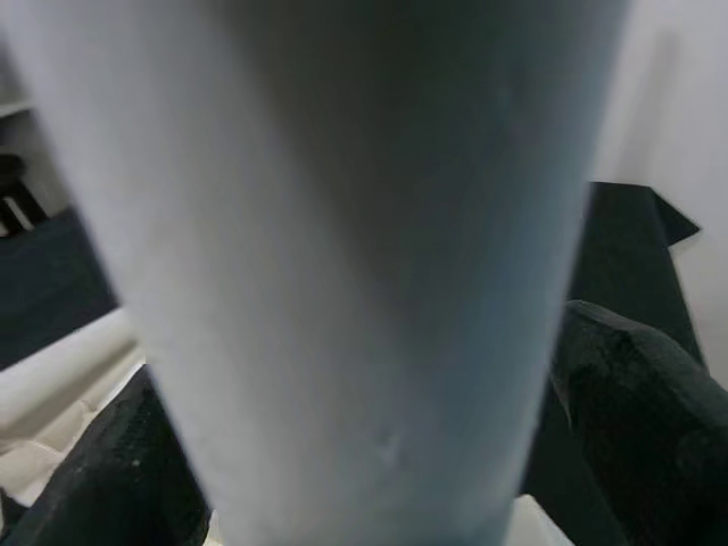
**Question:** Need depth of the leg at (x=365, y=263) from the camera. I need it in centimetres.
**Answer:** Roughly 5.5 cm

**Question:** Compute the depth of the spot at pixel (x=320, y=223) in camera coordinates. I need it in centimetres.
**Answer:** Roughly 5.5 cm

**Question:** Which lies at a shorter distance from the camera: the spot at pixel (x=692, y=379) or the spot at pixel (x=19, y=460)?
**Answer:** The spot at pixel (x=692, y=379)

**Question:** The leg at (x=365, y=263) and the spot at pixel (x=590, y=448): distance (centimetres)?
**Answer:** Roughly 4.7 cm

